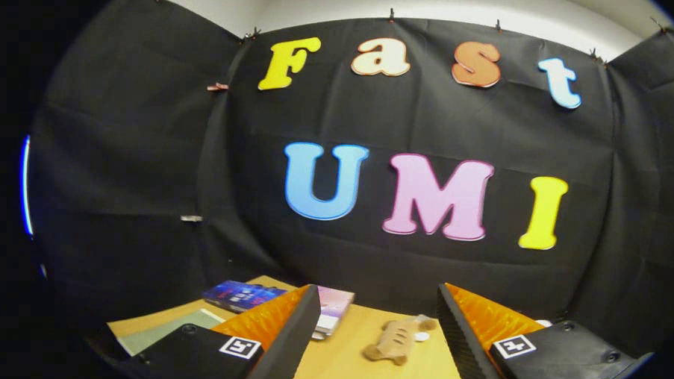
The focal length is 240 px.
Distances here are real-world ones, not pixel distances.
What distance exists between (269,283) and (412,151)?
0.813 meters

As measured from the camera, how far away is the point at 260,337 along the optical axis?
8.7 centimetres

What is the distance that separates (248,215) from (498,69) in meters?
1.265

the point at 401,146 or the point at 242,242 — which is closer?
the point at 401,146

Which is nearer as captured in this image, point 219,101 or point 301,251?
point 301,251

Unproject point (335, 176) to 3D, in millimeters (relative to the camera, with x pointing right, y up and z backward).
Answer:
(-7, 54, -895)

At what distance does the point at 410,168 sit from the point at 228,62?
1.242 meters

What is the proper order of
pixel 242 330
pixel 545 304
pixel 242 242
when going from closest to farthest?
pixel 242 330
pixel 545 304
pixel 242 242

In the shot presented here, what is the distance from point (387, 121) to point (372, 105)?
0.098 metres

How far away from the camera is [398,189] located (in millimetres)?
811

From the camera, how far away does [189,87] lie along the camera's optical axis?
95.8 centimetres

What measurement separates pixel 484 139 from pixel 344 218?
0.592m

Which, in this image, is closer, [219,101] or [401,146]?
[401,146]

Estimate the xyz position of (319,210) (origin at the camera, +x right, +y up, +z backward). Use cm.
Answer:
(-6.6, -9.1, -91.7)

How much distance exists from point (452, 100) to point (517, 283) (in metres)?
0.813

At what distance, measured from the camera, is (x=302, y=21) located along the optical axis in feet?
3.522

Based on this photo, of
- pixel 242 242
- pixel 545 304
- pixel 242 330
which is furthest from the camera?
pixel 242 242

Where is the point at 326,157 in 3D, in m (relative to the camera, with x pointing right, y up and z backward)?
(-0.041, 0.138, -0.911)

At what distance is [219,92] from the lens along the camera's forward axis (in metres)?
1.142

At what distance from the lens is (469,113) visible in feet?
2.391

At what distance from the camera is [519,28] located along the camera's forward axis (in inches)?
25.57

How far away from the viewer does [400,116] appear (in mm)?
817

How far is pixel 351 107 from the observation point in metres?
0.888
